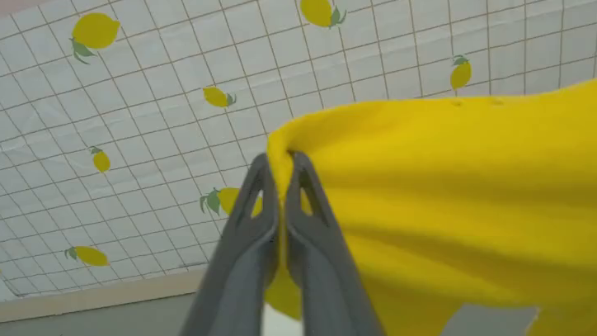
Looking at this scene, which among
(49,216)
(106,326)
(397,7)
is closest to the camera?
(397,7)

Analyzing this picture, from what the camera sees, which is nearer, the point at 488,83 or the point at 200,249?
the point at 488,83

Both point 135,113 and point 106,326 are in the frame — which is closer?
point 135,113

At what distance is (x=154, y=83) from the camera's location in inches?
23.18

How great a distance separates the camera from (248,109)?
0.62 meters

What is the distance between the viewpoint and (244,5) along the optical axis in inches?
20.91

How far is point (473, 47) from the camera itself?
576mm

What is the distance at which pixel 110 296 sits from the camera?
86.2 centimetres

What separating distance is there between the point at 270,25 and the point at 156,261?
20.68 inches

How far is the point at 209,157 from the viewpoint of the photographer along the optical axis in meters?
0.67

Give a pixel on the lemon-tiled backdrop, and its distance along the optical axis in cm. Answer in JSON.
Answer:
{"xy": [318, 60], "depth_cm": 58.0}

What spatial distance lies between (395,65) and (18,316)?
98.4cm

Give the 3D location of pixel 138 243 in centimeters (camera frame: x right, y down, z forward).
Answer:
(-31.1, 14.6, 77.5)

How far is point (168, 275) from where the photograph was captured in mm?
827

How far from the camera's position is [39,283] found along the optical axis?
0.83m

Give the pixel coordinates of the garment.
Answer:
(524, 200)

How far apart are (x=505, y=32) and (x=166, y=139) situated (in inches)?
20.90

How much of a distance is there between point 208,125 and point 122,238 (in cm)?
31.4

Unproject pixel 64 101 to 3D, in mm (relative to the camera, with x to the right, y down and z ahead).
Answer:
(-368, -105, 598)
